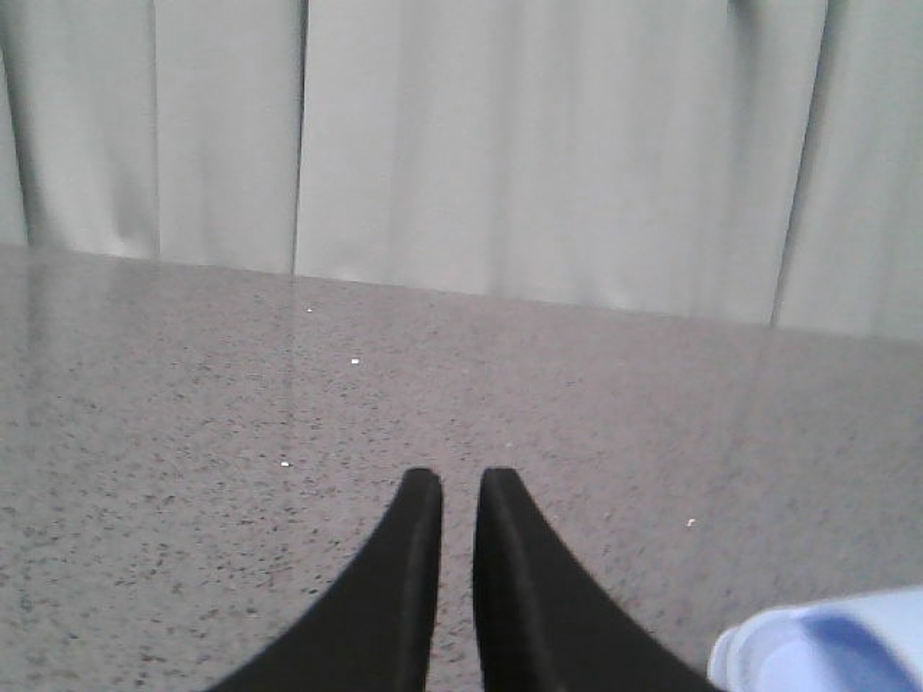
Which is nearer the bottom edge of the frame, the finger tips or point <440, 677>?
point <440, 677>

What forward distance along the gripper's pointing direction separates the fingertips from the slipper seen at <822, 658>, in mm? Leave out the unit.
77

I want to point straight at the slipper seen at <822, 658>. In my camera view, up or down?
down

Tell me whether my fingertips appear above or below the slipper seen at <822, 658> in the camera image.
above

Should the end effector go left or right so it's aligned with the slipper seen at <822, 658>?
right

